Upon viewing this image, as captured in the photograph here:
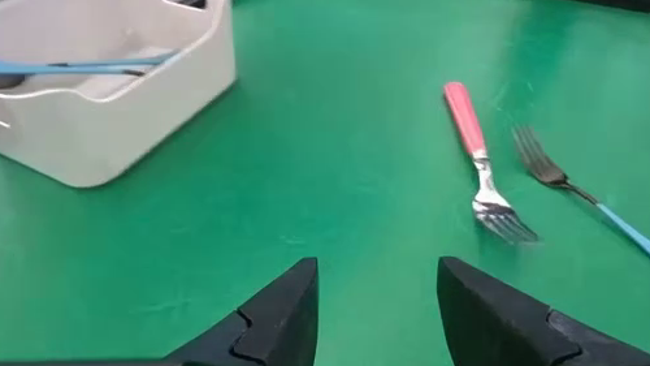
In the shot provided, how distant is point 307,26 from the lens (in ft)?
1.549

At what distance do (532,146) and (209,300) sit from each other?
255 mm

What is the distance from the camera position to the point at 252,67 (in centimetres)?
41.6

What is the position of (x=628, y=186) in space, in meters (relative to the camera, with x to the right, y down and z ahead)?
(0.213, 0.003, 0.285)

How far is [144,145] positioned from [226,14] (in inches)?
4.96

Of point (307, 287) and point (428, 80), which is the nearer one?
point (307, 287)

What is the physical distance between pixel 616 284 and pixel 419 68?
0.826 feet

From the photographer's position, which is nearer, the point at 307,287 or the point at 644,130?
the point at 307,287

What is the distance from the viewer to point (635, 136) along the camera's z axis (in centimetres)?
32.1

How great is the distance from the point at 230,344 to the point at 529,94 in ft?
1.230

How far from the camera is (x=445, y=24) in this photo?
466 mm

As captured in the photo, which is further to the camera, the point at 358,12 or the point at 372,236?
the point at 358,12

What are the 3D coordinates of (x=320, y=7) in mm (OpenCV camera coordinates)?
(-5, -206, 506)

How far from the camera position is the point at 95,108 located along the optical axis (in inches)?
10.67

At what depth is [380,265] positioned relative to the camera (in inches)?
9.80

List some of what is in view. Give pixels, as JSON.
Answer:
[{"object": "white bin", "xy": [91, 82]}]

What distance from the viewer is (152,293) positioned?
242 millimetres

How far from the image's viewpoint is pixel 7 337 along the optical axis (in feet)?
0.741
